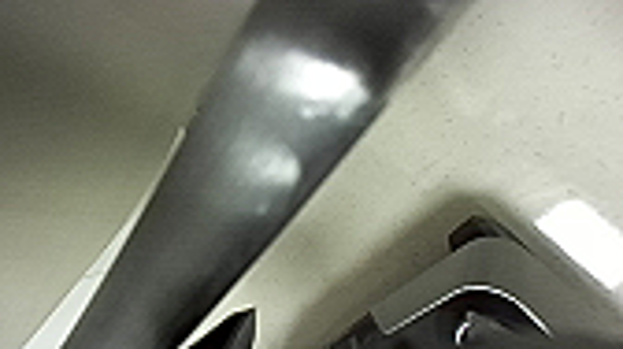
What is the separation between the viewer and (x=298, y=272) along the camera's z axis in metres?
0.784

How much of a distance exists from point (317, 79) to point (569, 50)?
610 millimetres

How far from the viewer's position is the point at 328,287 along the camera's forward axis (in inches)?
29.49

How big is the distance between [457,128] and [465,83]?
0.079 m

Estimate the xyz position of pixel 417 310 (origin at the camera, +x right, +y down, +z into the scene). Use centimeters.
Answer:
(12.3, 15.7, 38.7)

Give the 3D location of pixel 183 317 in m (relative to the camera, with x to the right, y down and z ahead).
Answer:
(-0.048, 0.054, 0.127)

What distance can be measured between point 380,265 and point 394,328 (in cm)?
29.2

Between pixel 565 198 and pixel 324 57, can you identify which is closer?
pixel 324 57

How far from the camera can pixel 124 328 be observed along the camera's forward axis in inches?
5.30

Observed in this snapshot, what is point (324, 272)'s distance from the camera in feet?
2.461

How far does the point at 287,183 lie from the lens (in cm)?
10.1

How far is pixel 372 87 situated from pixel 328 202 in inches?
24.96

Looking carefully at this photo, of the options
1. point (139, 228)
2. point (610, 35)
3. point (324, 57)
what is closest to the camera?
point (324, 57)

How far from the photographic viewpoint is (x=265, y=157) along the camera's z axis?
3.87 inches

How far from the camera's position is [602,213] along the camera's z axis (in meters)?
0.496

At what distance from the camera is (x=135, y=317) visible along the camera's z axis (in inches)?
5.19

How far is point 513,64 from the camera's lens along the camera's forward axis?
1.830ft

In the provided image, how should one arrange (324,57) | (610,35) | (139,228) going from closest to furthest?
(324,57)
(139,228)
(610,35)

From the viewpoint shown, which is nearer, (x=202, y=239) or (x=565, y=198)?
(x=202, y=239)

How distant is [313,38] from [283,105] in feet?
0.071

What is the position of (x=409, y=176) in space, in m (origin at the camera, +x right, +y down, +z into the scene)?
(0.191, 0.004, 0.647)

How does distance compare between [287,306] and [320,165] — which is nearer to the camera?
[320,165]

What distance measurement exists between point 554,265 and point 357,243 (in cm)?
33.7
